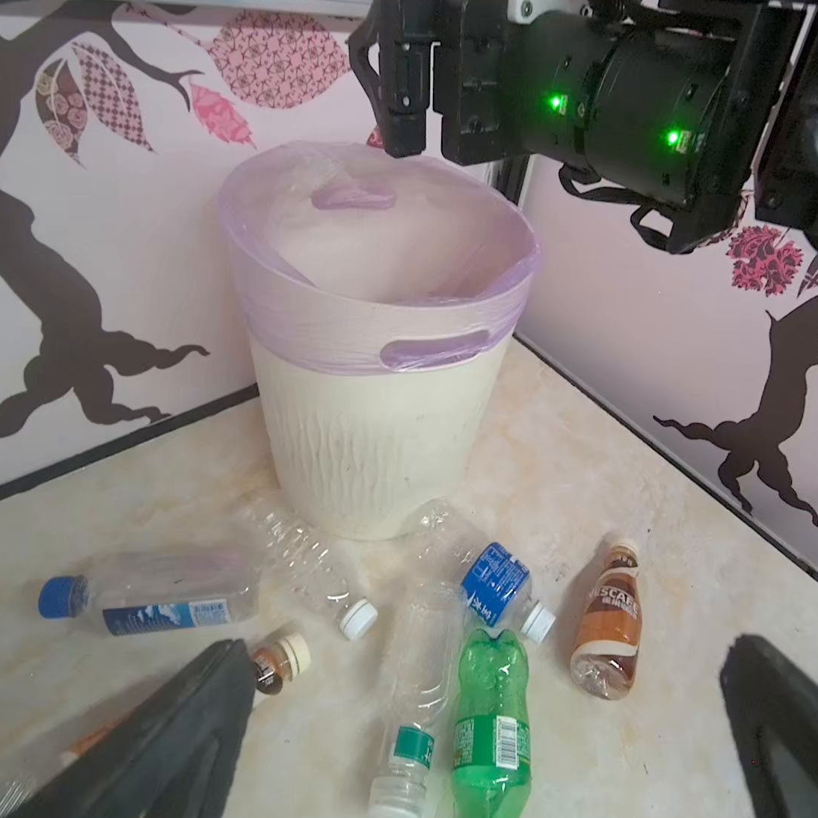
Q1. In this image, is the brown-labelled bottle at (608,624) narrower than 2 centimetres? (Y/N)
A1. N

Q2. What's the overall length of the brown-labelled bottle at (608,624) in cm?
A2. 16.1 centimetres

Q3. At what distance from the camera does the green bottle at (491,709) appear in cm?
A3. 40.7 centimetres

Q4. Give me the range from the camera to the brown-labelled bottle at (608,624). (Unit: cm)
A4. 47.3 centimetres

